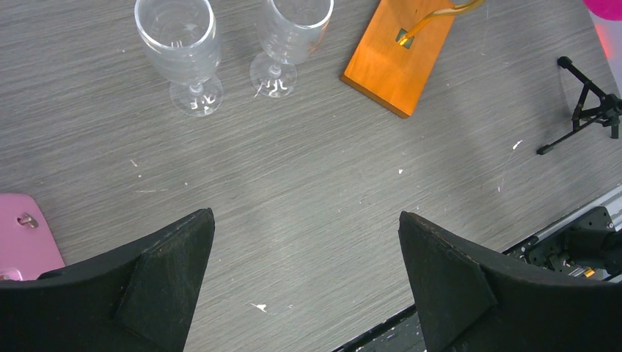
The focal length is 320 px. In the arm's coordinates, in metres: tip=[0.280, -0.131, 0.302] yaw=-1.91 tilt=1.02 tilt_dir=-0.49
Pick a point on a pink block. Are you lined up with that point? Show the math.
Pink block: at (31, 257)
Going straight down, the gripper lands at: (256, 218)
Error right in the picture ≈ -0.230 m
Error up in the picture ≈ -0.041 m
Picture right, in the arm's axes = (cos(yaw), sin(yaw)) = (cos(-1.91), sin(-1.91)) = (-0.333, -0.943)
Picture up, in the arm's axes = (-sin(yaw), cos(yaw)) = (0.943, -0.333)
Move = error right * picture right + error up * picture up = -0.230 * (-0.333, -0.943) + (-0.041) * (0.943, -0.333) = (0.038, 0.231) m
New position = tip + move = (0.280, -0.131) + (0.038, 0.231) = (0.318, 0.100) m
Length of the move = sqrt(0.038^2 + 0.231^2) = 0.234 m
Lined up (within 0.02 m)? 0.234 >= 0.02, so no
